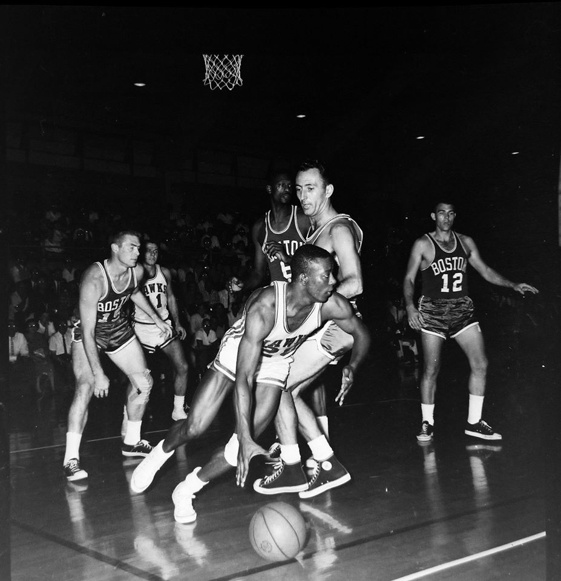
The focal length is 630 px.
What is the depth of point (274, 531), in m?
3.006
